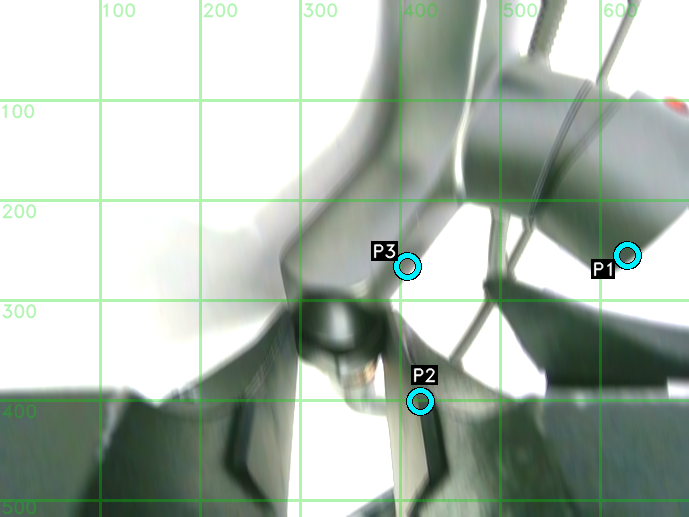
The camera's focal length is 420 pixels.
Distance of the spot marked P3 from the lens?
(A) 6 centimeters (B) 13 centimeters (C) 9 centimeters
B
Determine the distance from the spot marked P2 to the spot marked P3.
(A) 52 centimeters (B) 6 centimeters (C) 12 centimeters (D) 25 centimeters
B
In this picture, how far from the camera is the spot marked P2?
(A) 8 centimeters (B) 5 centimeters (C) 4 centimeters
A
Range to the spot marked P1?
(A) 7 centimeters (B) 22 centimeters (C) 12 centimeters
C
